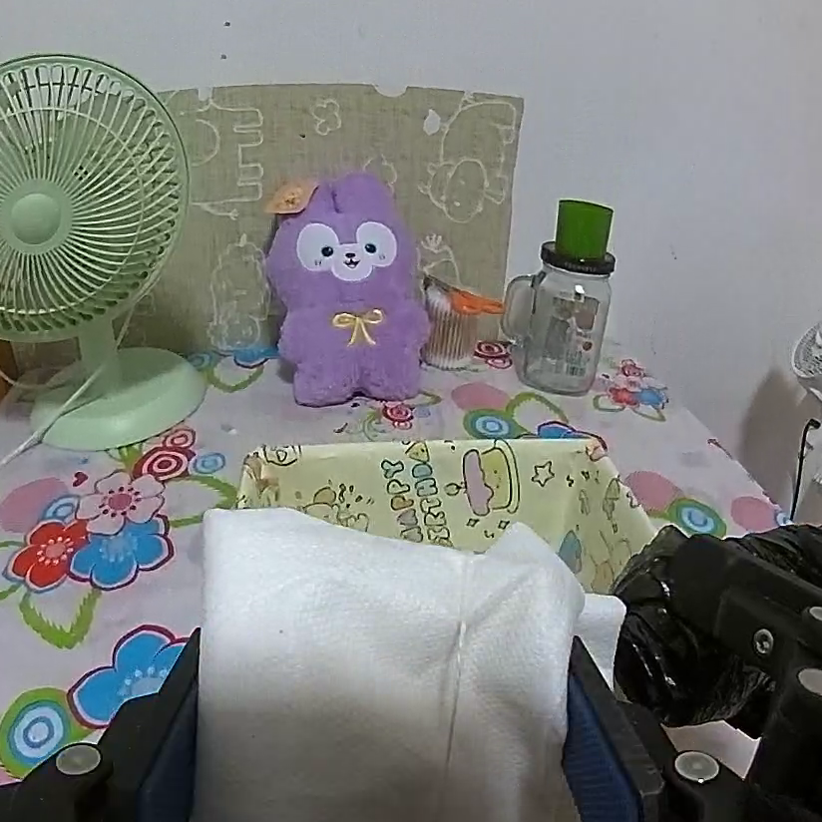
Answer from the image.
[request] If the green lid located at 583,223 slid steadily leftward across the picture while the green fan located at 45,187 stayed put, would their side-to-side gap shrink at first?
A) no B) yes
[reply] B
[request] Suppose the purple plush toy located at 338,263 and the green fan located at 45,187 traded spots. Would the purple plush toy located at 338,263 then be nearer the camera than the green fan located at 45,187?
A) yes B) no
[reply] A
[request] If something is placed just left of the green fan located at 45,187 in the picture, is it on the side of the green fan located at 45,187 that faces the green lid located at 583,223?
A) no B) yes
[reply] A
